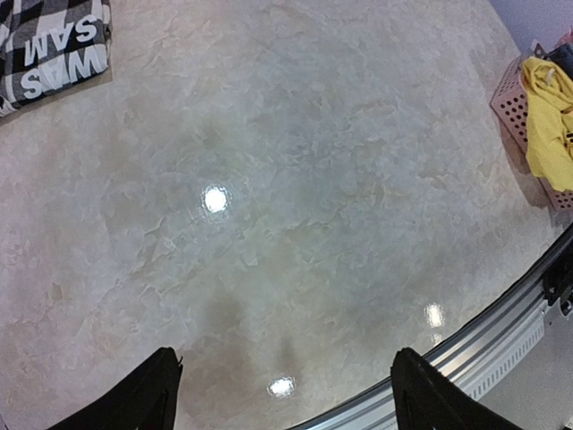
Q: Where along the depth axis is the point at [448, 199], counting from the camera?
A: Around 0.372 m.
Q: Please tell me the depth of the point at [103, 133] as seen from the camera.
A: Around 0.290 m.
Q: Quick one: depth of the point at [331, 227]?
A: Around 0.331 m.
